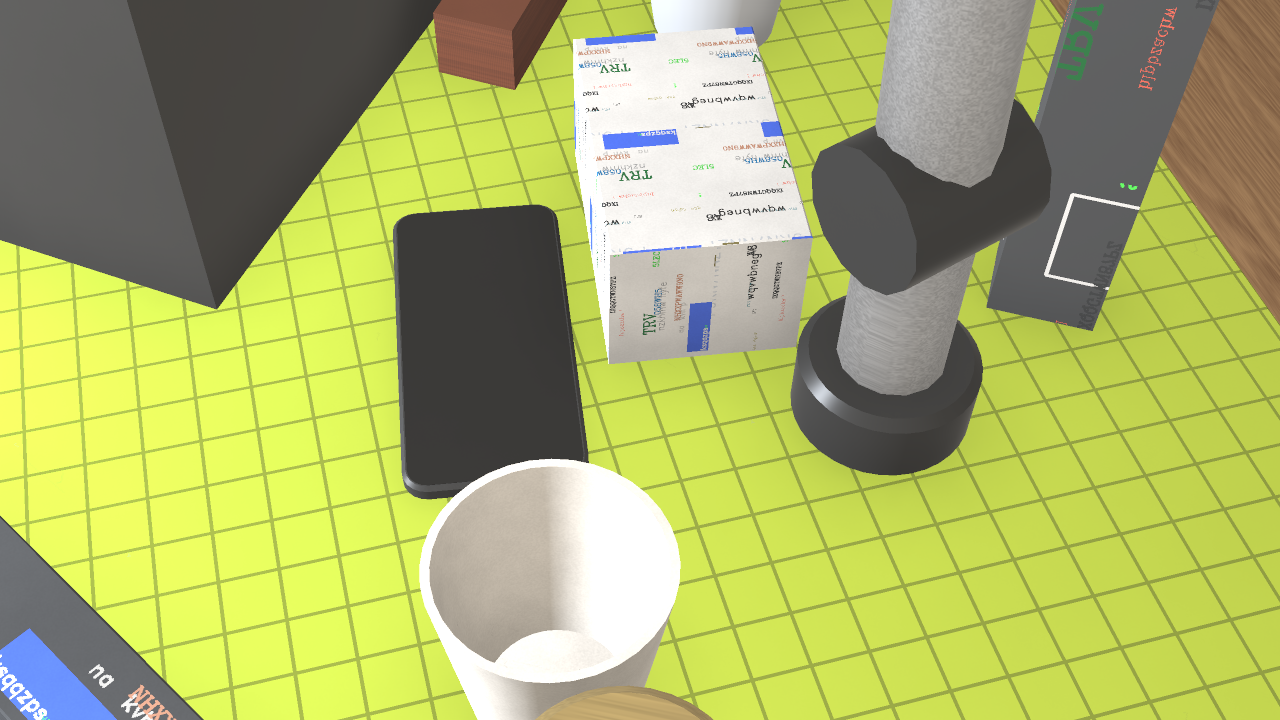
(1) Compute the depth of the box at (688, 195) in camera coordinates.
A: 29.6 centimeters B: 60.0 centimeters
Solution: B
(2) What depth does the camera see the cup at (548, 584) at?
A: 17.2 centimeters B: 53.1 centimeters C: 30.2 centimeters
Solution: B
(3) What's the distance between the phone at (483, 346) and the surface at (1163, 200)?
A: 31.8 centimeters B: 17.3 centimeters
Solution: A
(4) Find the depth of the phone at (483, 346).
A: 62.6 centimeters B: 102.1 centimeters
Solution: A
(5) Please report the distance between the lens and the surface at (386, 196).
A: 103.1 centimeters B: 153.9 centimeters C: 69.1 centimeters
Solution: C
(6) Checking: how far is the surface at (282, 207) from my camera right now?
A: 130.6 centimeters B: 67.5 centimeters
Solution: B
